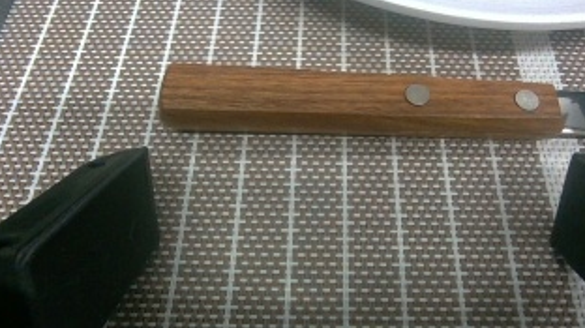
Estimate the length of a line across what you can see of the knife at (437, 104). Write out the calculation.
Actual span ~ 1.4 cm
Endpoints: (436, 136), (438, 78)
Span in the image = sqrt((438 - 436)**2 + (136 - 78)**2) = 58 px
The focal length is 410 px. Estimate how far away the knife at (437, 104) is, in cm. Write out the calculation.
Depth = focal length * actual span / span in the image = 410 * 1.4 / 58 = 9.9 cm
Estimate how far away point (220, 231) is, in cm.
9.5
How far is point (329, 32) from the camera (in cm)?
12.1
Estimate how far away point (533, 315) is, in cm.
8.8
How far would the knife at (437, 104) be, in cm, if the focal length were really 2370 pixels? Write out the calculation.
Depth = focal length * actual span / span in the image = 2370 * 1.4 / 58 = 57.2 cm
